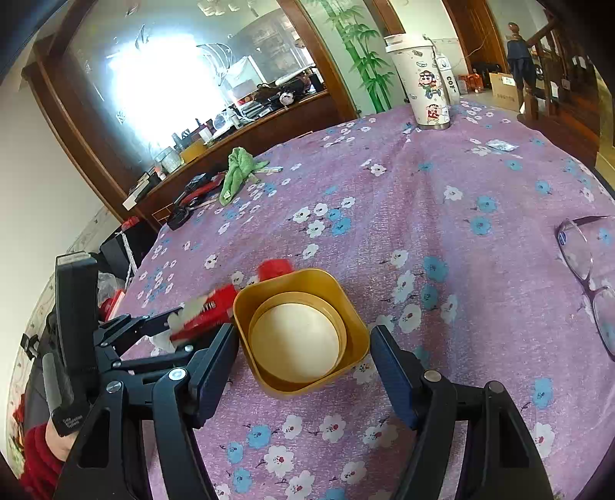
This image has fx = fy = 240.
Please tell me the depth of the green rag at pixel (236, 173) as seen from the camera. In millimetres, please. It's about 486 millimetres away.
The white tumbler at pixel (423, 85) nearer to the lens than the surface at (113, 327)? no
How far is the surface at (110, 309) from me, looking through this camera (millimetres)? The depth is 866 millimetres.
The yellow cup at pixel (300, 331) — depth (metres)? Roughly 0.123 metres.
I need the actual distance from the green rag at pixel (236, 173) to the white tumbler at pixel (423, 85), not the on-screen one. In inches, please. Estimated: 16.6 inches.
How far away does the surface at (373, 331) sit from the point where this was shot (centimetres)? Depth: 10.6 centimetres.
